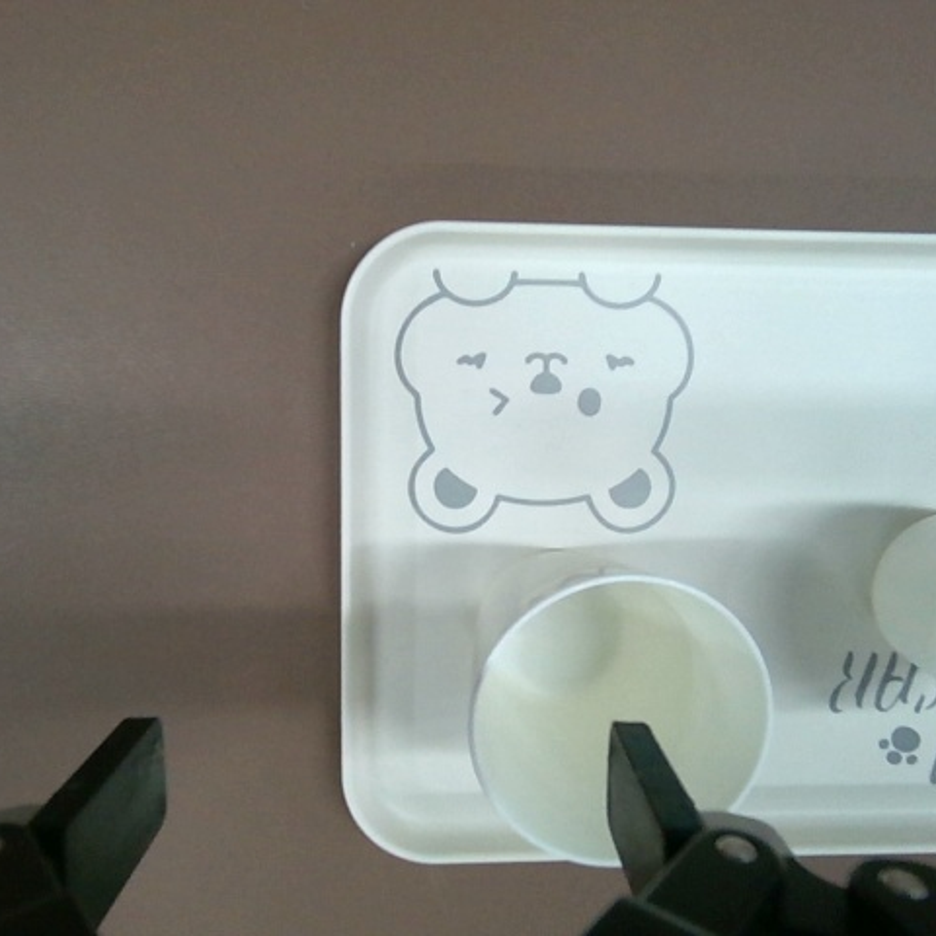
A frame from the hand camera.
the tray @ (779, 330) along-axis offset from fingertips ... 4.3 inches
end effector lateral offset to the tray @ (779, 330) ... 5.2 inches right
Vertical gripper aim correction toward the tray @ (779, 330) (wrist cam) ... up
